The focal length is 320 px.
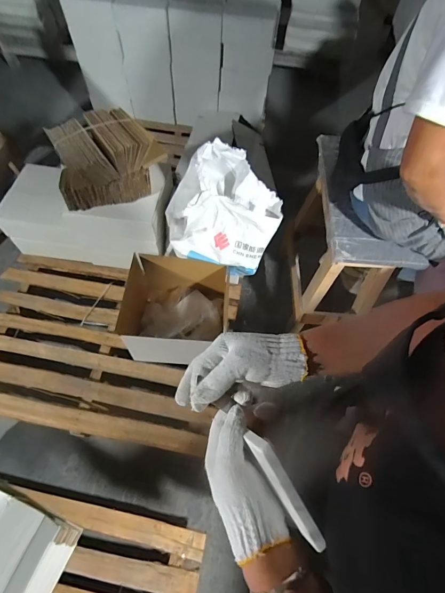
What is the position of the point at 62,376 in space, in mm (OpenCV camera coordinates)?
(-583, 290, 1177)

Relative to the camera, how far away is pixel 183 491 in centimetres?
113.0

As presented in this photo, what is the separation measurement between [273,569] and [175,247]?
977 millimetres

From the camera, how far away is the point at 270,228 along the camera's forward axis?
39.52 inches

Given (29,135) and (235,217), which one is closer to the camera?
(235,217)

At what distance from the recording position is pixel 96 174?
102.8cm

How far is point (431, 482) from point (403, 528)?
0.03 meters

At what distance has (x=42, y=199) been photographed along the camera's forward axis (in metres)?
1.31

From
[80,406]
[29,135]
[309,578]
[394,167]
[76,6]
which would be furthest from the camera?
[29,135]

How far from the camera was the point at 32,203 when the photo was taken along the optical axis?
1291 mm

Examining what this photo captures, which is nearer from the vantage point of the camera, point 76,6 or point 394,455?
point 394,455

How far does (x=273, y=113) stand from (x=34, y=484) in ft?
8.41

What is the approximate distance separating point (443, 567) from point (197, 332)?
42.71 inches

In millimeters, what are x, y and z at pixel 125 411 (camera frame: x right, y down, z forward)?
(-345, 407, 1145)

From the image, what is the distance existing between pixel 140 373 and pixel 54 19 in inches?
89.92

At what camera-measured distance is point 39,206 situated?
128.5 centimetres

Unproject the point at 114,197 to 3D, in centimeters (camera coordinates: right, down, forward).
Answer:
(-37.2, -34.1, 111.5)

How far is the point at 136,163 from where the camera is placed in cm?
106.6

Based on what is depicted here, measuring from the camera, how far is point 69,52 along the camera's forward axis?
2113mm

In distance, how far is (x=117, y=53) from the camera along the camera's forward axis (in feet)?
5.39

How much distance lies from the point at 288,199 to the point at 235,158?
751 mm

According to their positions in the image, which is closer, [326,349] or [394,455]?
[394,455]

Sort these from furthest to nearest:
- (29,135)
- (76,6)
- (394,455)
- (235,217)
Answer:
(29,135)
(76,6)
(235,217)
(394,455)
